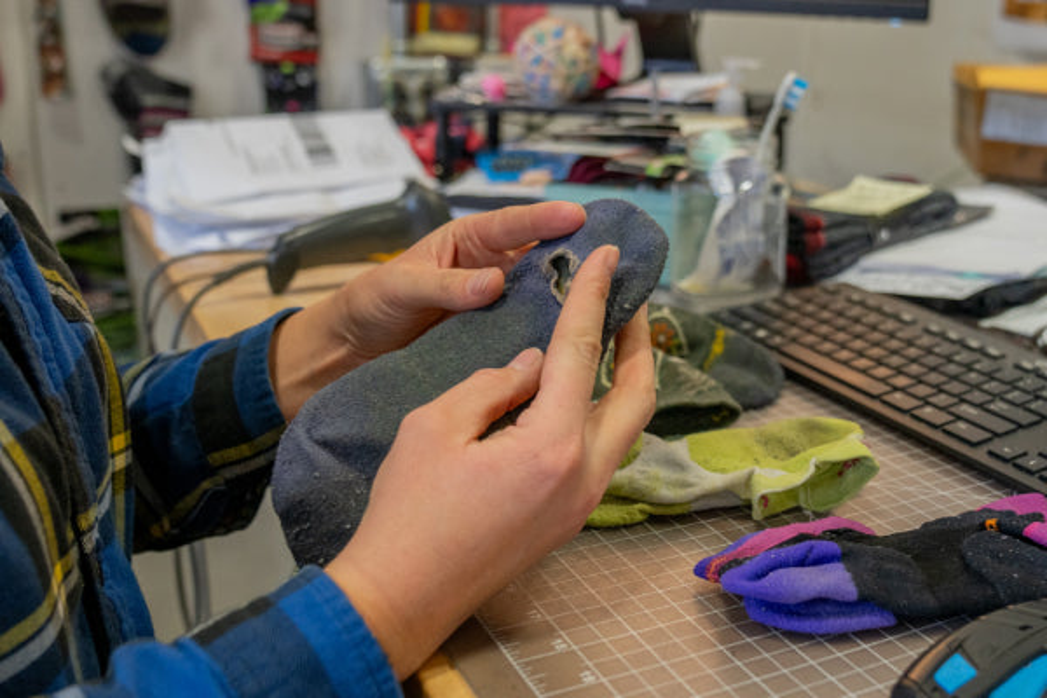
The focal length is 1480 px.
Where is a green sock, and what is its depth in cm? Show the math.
Pixel: (740, 470)
Edges: (604, 494), (869, 452)
Size in the image = √((869 − 604)² + (494 − 452)²) = 268 px
Actual size ≈ 16.0 cm
Distance = focal length × actual size ÷ size in the image = 1480 × 16.0 ÷ 268 = 88.4 cm
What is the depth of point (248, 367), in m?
0.99
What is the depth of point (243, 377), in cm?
99.3
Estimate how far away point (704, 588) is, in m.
0.81
